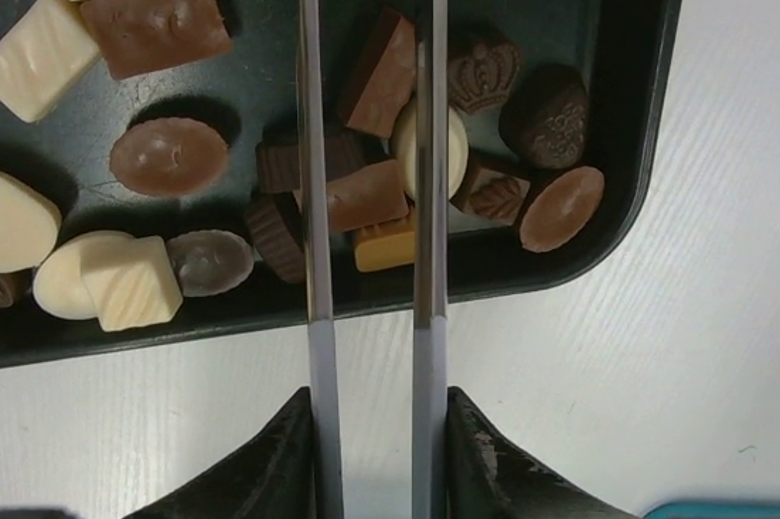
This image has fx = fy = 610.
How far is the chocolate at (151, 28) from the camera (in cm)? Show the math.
Real size ≈ 3.5 cm
Edges: (97, 42), (219, 11)
Size in pixels = √((219 - 97)² + (42 - 11)²) = 126 px
Distance from the camera = focal length · real size / size in pixels = 610 · 3.5 / 126 = 16.9 cm
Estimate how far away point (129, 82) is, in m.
0.190
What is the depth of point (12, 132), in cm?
19.2
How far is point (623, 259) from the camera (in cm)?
25.9
